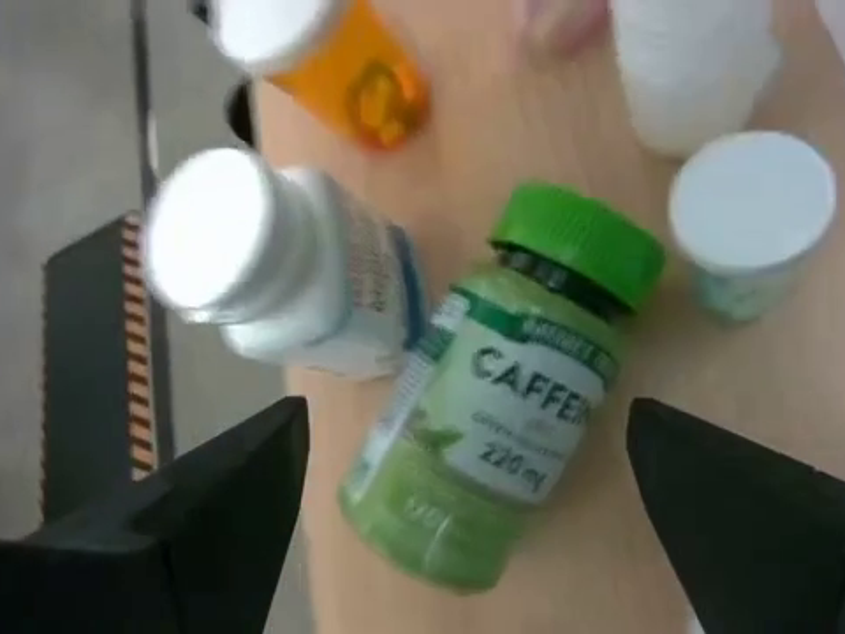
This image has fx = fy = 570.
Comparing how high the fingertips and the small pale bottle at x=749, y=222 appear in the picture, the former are lower.
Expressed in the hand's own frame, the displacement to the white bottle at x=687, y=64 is 4.9 cm right, 6.6 cm up and 4.1 cm forward.
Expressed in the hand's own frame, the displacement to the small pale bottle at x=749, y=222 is 4.9 cm right, 3.8 cm up and 0.4 cm forward.
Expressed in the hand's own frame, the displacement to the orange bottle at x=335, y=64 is 3.6 cm left, 7.0 cm up and 9.1 cm forward.
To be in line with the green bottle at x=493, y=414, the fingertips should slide 0.7 cm right.
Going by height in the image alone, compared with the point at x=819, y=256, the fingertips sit lower.
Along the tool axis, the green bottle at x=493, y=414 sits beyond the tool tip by 1.7 cm.
